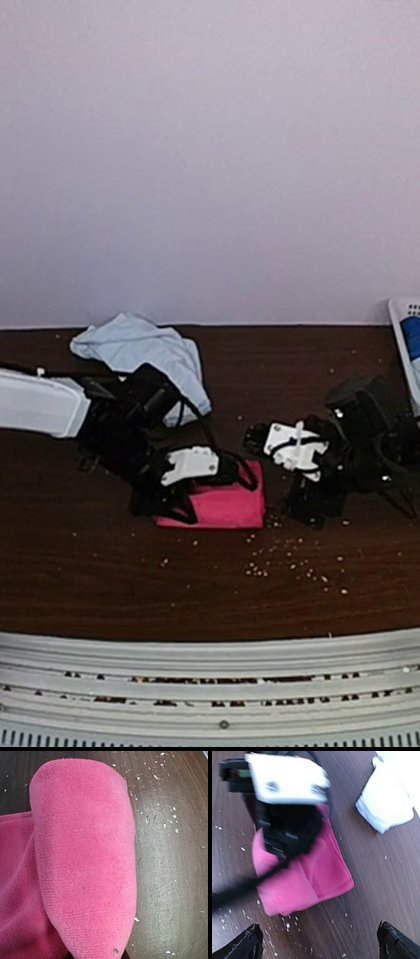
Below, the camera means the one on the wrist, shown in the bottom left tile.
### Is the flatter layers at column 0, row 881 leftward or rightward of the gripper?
left

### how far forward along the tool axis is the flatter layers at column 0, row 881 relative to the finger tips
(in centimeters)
1.8 centimeters

